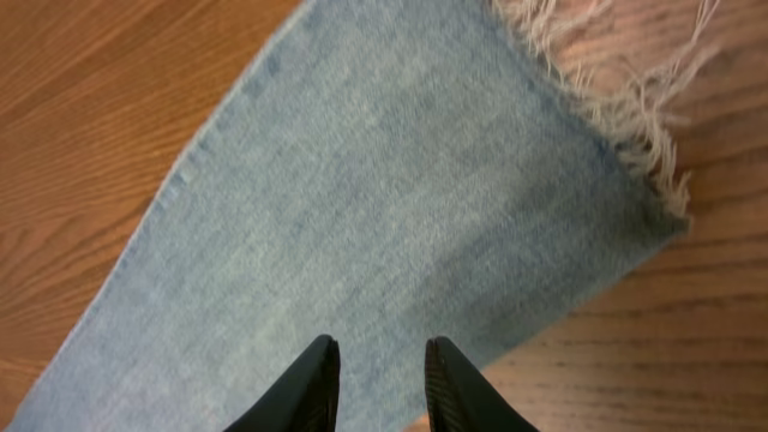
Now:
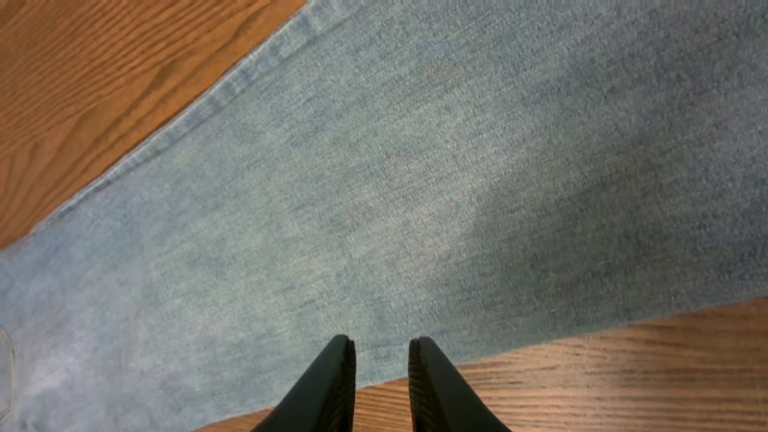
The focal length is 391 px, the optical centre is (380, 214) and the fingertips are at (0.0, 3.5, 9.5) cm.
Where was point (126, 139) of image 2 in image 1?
[108, 250]
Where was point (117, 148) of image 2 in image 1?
[99, 255]
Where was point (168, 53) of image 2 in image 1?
[155, 186]
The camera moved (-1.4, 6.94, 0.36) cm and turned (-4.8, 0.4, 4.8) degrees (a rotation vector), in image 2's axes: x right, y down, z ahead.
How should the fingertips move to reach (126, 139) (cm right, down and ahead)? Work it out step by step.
In image 1: (108, 250)
Lens distortion: small
With the camera's turn undone = (108, 250) rotated by (4.8, -0.4, -4.8) degrees = (108, 240)
Parallax in y = 240 - 139 = 101 px
Pixels from centre = 240 - 214 = 26 px
Depth = (focal length * move down - pixels from centre * move ahead) / parallax = (391 * 6.94 - 26 * 0.36) / 101 = (2713.54 - 9.36) / 101 = 2704.18 / 101 = 26.8 cm
Right of the camera ~ -17.7 cm
Down from the camera ~ -5.2 cm
Offset = (right, down, depth) - fingertips = (-17.7, -5.2, 26.8) - (0.0, 3.5, 9.5) = (-17.7, -8.7, 17.3) cm
Between the fingers? no
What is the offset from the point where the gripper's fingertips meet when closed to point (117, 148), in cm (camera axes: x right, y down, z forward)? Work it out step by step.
In image 1: (99, 255)
Lens distortion: small
With the camera's turn undone = (99, 255) rotated by (4.8, -0.4, -4.8) degrees = (100, 246)
Parallax in y = 246 - 148 = 98 px
Pixels from centre = 246 - 214 = 32 px
Depth = (focal length * move down - pixels from centre * move ahead) / parallax = (391 * 6.94 - 32 * 0.36) / 98 = (2713.54 - 11.52) / 98 = 2702.02 / 98 = 27.6 cm
Right of the camera ~ -18.8 cm
Down from the camera ~ -4.7 cm
Offset = (right, down, depth) - fingertips = (-18.8, -4.7, 27.6) - (0.0, 3.5, 9.5) = (-18.8, -8.2, 18.1) cm
Between the fingers? no
